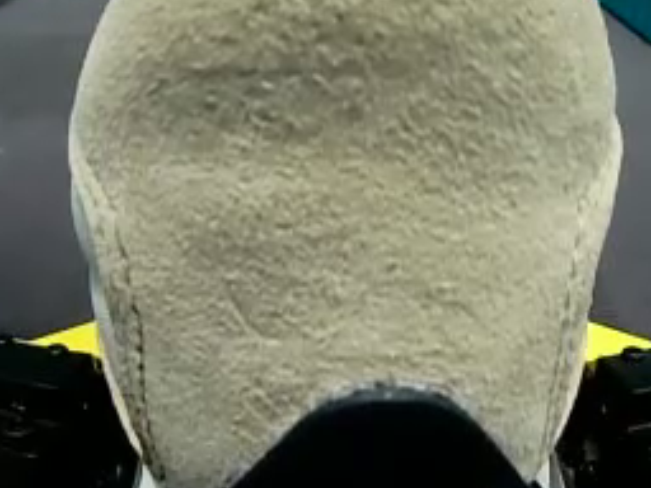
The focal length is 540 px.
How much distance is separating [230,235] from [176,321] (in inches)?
0.57

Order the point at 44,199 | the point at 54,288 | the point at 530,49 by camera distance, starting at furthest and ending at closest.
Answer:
the point at 44,199, the point at 54,288, the point at 530,49

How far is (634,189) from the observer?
0.206 meters

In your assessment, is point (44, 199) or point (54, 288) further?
point (44, 199)

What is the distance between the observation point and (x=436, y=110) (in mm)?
52

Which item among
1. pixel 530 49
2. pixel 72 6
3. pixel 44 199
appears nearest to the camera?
pixel 530 49

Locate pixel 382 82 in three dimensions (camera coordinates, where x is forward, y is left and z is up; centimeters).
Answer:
(5.1, -0.6, 1.6)

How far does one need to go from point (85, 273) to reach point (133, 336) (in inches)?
4.74

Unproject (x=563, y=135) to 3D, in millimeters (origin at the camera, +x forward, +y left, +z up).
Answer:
(59, -28, 12)

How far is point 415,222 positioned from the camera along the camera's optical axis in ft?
0.181

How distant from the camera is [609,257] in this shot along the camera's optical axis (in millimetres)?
177

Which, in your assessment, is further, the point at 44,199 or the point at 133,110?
the point at 44,199

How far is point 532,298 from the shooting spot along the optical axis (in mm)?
63

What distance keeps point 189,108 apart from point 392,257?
0.088ft

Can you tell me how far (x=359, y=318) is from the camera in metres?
0.058

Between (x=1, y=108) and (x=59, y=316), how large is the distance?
0.174 m

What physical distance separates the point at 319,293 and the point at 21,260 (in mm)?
161

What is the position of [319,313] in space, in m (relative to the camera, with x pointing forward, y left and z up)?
(0.058, 0.001, -0.008)

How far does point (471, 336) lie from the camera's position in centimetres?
6.2

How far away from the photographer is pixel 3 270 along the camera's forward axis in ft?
0.559

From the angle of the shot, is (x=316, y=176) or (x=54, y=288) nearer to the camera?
(x=316, y=176)

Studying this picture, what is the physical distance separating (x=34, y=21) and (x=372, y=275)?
17.51 inches

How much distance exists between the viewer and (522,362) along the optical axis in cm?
6.5
